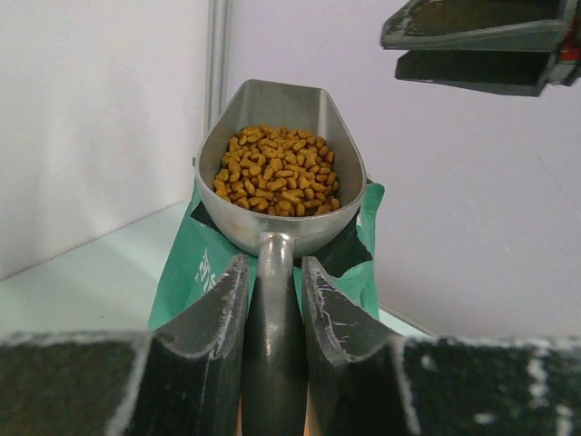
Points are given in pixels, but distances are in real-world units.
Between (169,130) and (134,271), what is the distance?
276 mm

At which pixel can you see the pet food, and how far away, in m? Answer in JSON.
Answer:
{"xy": [278, 173], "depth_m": 0.197}

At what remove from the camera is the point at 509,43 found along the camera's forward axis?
0.177 meters

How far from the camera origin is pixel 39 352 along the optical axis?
33 millimetres

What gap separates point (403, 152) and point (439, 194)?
8.9 centimetres

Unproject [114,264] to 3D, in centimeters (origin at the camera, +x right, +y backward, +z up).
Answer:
(-29.7, -65.3, -7.9)

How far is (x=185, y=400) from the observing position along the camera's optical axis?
44 millimetres

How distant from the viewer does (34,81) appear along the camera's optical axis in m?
0.518

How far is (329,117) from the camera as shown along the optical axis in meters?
0.241

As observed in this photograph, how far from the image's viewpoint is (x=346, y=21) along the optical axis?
0.610 meters

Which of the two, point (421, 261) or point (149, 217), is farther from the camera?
point (149, 217)

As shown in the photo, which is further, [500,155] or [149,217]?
[149,217]

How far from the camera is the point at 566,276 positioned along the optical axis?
55.5 centimetres

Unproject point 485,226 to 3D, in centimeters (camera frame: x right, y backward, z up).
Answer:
(29.6, -59.6, -1.3)

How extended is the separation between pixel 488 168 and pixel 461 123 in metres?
0.075

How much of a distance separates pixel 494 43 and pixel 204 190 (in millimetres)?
148

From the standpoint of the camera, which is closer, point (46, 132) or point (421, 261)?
point (46, 132)

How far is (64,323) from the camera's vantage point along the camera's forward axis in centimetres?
54.0

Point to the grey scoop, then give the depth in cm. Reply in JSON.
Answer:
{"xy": [278, 91], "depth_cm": 24.6}
